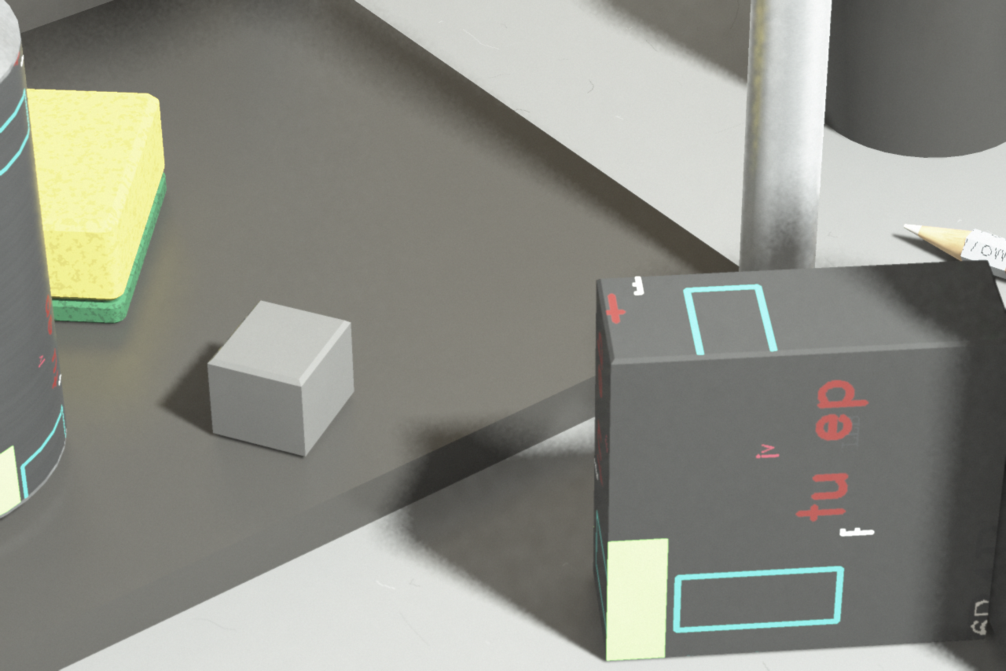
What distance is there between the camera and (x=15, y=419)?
2.128 ft

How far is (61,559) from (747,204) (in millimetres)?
181

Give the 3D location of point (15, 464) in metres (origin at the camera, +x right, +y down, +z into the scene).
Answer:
(-0.105, 0.028, 0.654)

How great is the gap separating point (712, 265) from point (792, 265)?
0.029m

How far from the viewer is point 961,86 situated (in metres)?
0.784

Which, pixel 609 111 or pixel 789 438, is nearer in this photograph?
pixel 789 438

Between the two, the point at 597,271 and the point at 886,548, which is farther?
the point at 597,271

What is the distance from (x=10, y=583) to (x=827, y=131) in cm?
27.4

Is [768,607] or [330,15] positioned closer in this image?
[768,607]

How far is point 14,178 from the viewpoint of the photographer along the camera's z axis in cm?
62.4

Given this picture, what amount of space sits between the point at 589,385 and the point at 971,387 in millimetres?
123

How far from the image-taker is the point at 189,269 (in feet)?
2.428

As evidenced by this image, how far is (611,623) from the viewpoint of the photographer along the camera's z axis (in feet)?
2.085

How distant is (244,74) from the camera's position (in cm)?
81.4

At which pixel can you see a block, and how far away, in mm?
(281,378), 669 mm

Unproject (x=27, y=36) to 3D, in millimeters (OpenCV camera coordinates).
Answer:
(-130, -82, 831)

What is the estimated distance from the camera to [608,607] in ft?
2.076

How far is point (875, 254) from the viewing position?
76.4cm
